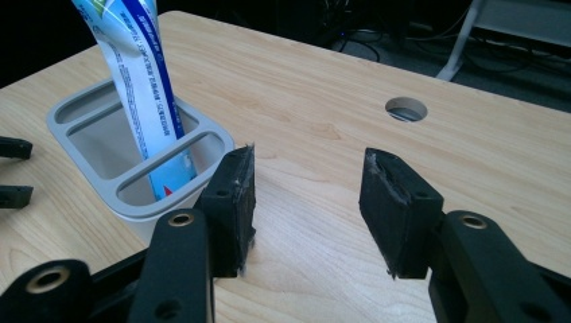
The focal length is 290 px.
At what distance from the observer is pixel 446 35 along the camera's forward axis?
161.3cm

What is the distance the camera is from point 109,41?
0.593 ft

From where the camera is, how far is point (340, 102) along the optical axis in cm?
37.3

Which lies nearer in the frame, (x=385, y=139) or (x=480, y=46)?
(x=385, y=139)

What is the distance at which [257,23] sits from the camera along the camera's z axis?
140.0 centimetres

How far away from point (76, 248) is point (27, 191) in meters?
0.08

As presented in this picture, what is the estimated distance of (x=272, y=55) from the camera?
0.46m

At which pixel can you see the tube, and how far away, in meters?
(144, 88), 0.187 meters

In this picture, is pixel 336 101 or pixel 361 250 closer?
pixel 361 250

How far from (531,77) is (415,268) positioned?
182.5 cm

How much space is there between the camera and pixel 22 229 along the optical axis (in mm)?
279

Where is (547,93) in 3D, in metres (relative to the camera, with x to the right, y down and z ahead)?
(1.203, -0.311, 1.333)

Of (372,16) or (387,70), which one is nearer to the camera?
(387,70)

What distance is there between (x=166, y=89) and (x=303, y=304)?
0.18 meters

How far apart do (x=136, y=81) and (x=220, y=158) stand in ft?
0.26

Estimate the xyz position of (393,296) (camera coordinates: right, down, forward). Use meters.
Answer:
(0.082, 0.102, 0.220)

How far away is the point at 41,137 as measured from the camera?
14.39 inches

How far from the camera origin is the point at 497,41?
5.156 ft
